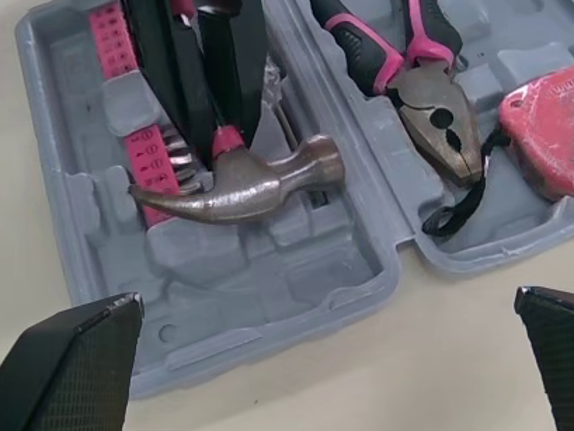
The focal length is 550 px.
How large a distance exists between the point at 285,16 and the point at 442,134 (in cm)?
9.4

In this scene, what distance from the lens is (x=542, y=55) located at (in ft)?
0.791

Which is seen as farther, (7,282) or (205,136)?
(7,282)

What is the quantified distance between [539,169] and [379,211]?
0.212 feet

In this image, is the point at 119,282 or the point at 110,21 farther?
the point at 110,21

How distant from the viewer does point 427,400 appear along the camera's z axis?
19.1 centimetres

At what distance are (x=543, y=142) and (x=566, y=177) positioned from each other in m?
0.017

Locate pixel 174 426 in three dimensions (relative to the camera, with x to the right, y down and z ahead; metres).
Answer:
(-0.041, 0.076, 0.194)

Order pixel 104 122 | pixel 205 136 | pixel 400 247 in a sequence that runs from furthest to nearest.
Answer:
pixel 104 122, pixel 400 247, pixel 205 136

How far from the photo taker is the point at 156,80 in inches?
6.83

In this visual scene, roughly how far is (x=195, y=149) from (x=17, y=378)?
0.426 feet

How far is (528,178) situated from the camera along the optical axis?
0.727ft

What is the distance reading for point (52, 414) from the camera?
0.062 metres

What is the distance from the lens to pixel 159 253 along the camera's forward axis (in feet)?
0.706

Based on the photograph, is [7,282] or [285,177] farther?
[7,282]

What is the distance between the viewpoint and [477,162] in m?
0.221

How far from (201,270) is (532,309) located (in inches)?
5.51

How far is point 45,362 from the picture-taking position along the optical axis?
0.067m

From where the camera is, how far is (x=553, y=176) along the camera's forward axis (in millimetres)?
214

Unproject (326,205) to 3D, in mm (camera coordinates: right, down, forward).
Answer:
(16, -4, 222)

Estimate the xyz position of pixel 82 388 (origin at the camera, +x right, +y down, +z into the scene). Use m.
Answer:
(-0.027, 0.023, 0.071)

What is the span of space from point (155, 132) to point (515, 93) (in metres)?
0.151

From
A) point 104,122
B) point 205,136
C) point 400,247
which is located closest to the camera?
point 205,136
